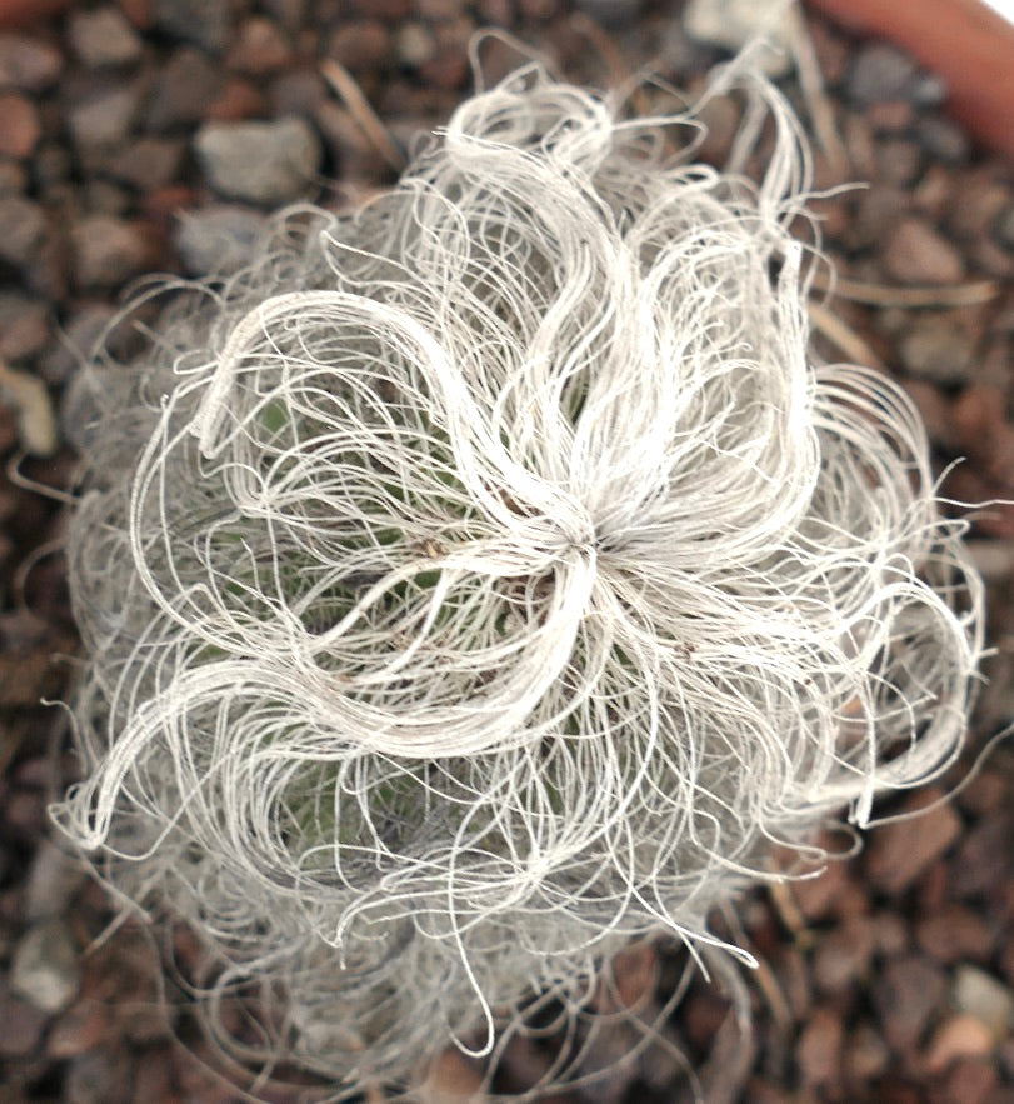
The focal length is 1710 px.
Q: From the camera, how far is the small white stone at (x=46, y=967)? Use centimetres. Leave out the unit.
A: 16.9
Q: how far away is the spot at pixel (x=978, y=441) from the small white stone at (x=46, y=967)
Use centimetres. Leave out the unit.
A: 11.2
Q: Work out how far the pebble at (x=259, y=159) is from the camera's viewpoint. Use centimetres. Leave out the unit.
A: 18.1
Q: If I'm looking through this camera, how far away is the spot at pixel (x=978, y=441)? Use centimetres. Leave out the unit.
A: 18.6
